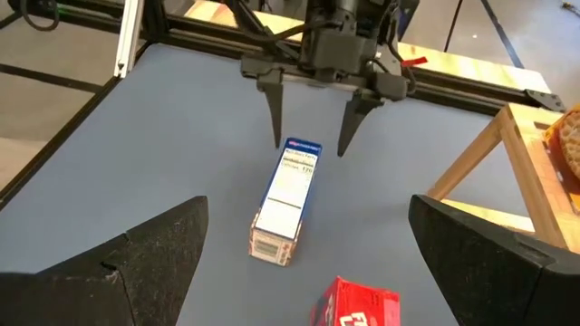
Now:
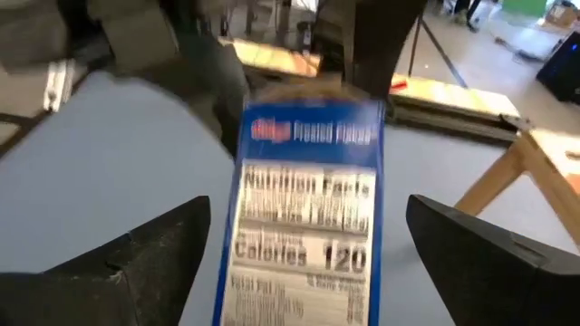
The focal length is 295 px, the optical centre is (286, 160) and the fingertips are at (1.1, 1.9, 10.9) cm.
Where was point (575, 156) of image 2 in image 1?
[541, 126]
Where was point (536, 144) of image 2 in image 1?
[512, 115]
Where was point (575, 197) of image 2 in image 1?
[530, 163]
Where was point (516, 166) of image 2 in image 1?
[496, 133]
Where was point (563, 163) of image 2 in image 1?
[530, 131]
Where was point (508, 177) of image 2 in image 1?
[490, 145]
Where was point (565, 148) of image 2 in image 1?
[536, 119]
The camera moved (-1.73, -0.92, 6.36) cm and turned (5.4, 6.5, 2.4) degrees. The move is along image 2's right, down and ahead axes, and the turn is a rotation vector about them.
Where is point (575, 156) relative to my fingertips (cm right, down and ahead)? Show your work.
Match in image 1: (541, 126)
Lens distortion: small
Corrected for the turn = (541, 126) rotated by (-5.4, -6.5, -2.4) degrees = (485, 147)
Disparity in x = 485 - 575 = -90 px
Pixels from centre = 485 - 286 = 199 px
Depth = (focal length * move right - pixels from centre * move ahead) / disparity = (295 * (-1.73) - 199 * 6.36) / (-90) = (-510.35 - 1265.64) / (-90) = -1775.99 / (-90) = 19.7 cm
Right of the camera ~ 19.5 cm
Down from the camera ~ -0.3 cm
From the fingertips = (right, down, depth) - fingertips = (19.5, -0.3, 19.7) - (1.1, 1.9, 10.9) = (18.4, -2.2, 8.8) cm
Would the fingertips close on that exact spot? no
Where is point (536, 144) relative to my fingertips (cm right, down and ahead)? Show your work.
Match in image 1: (512, 115)
Lens distortion: small
Corrected for the turn = (512, 115) rotated by (-5.4, -6.5, -2.4) degrees = (460, 137)
Disparity in x = 460 - 536 = -76 px
Pixels from centre = 460 - 286 = 174 px
Depth = (focal length * move right - pixels from centre * move ahead) / disparity = (295 * (-1.73) - 174 * 6.36) / (-76) = (-510.35 - 1106.64) / (-76) = -1616.99 / (-76) = 21.3 cm
Right of the camera ~ 18.4 cm
Down from the camera ~ -1.2 cm
From the fingertips = (right, down, depth) - fingertips = (18.4, -1.2, 21.3) - (1.1, 1.9, 10.9) = (17.3, -3.1, 10.4) cm
Would the fingertips close on that exact spot? no
